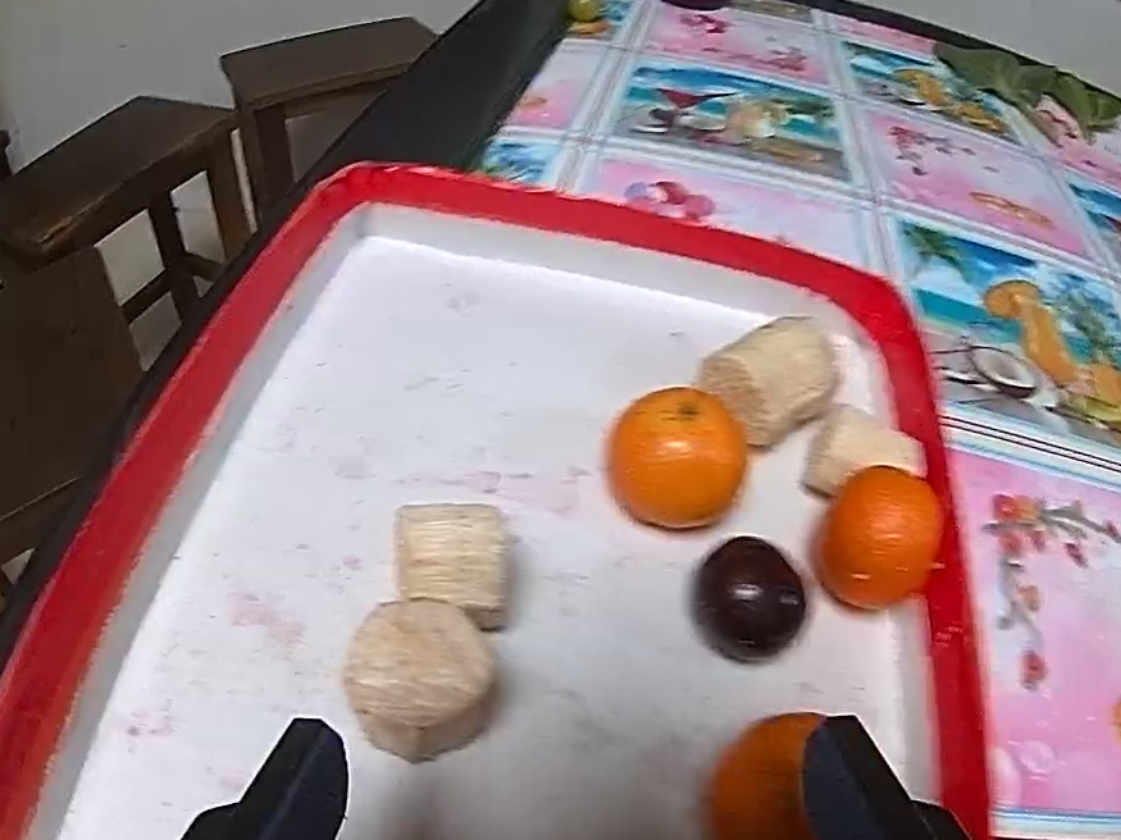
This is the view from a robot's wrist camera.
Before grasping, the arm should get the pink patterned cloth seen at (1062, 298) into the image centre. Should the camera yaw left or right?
right
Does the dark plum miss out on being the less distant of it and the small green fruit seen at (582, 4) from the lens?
no
